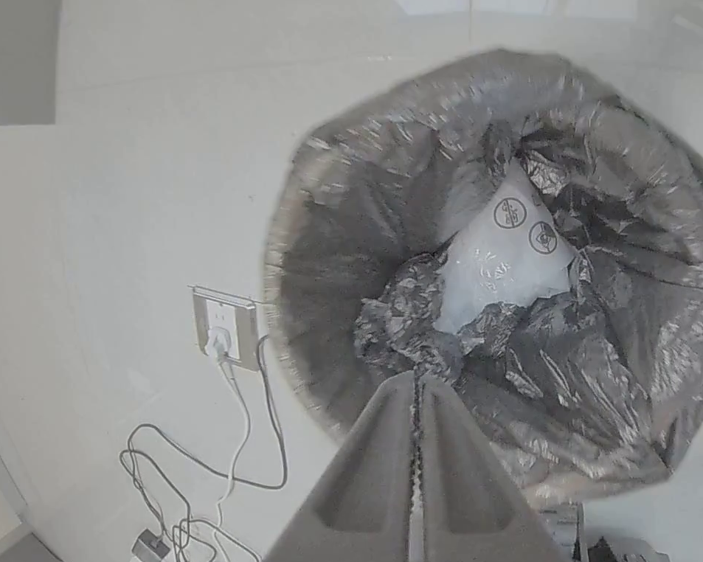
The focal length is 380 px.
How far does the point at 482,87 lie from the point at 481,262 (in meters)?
0.156

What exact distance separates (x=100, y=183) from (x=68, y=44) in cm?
27.8

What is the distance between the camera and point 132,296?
655 millimetres

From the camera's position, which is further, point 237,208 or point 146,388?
point 146,388

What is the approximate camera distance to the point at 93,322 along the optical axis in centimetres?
74.7

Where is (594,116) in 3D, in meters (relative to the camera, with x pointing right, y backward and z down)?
(0.093, -0.119, -0.060)

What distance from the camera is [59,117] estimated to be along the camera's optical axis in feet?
1.998

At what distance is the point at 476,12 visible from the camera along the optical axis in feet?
1.009

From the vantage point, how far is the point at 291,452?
0.631 m

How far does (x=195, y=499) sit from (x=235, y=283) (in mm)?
620

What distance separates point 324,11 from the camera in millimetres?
364

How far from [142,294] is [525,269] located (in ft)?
2.031

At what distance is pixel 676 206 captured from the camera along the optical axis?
0.120 m

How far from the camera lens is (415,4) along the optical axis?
32.6 cm

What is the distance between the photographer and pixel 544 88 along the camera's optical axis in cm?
12.0

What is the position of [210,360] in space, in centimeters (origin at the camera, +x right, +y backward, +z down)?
(-22.8, -62.5, 13.3)

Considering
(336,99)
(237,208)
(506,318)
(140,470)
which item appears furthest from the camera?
(140,470)

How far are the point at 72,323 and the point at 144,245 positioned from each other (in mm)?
386

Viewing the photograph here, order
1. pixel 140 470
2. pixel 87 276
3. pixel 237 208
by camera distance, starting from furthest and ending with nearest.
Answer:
pixel 140 470 > pixel 87 276 > pixel 237 208

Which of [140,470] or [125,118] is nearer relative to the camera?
[125,118]

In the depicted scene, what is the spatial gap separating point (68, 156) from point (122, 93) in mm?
211

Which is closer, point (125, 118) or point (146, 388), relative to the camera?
point (125, 118)

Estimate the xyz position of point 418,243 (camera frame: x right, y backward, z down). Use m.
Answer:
(0.048, -0.271, -0.026)
